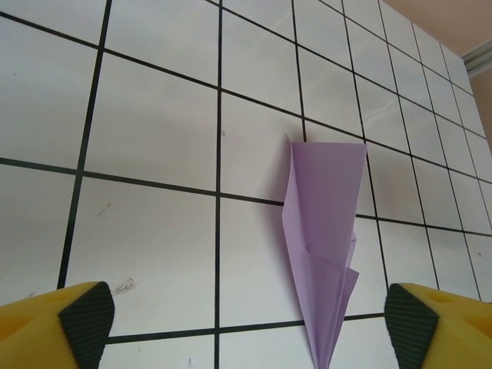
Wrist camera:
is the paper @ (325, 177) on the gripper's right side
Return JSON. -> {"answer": true}
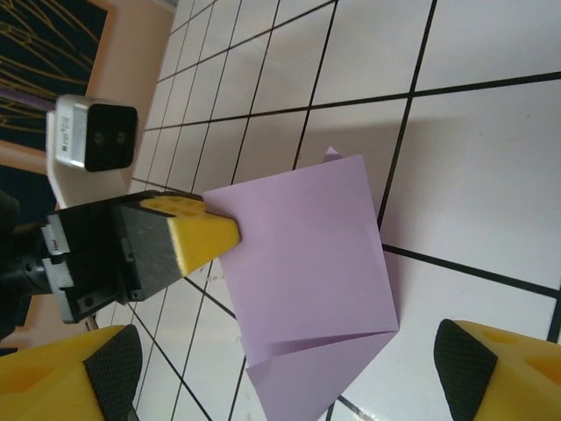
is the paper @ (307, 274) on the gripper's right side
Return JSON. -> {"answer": true}
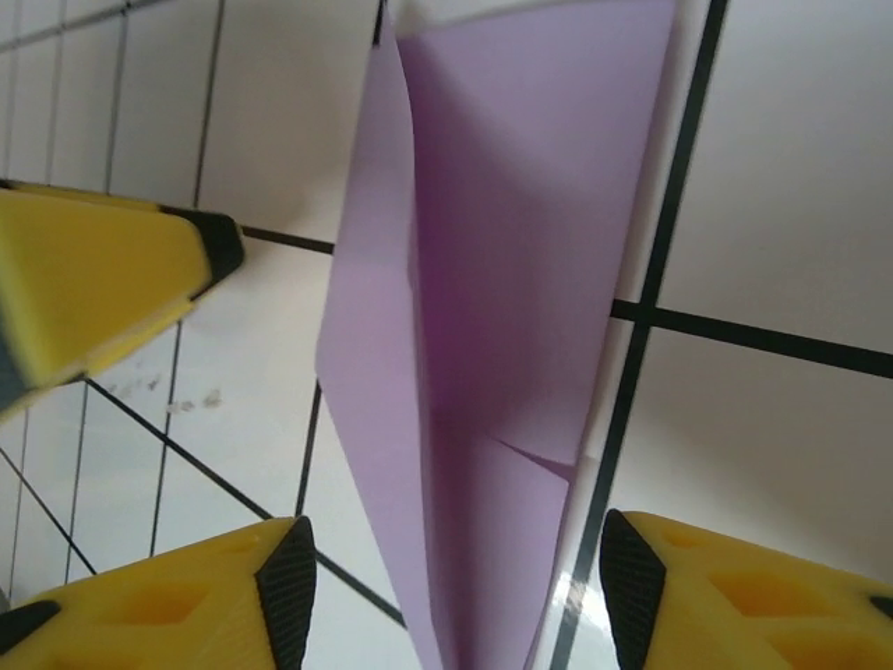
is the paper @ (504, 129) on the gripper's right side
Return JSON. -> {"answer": true}
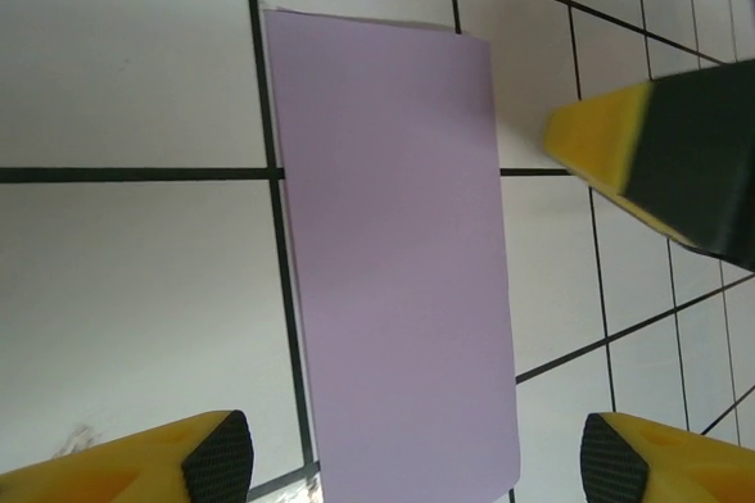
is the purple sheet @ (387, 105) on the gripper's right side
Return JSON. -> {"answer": false}
